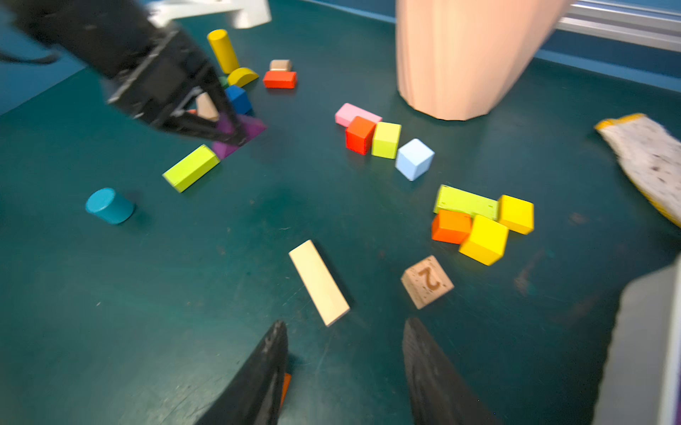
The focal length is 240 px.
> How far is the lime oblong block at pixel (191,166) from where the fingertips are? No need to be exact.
31 cm
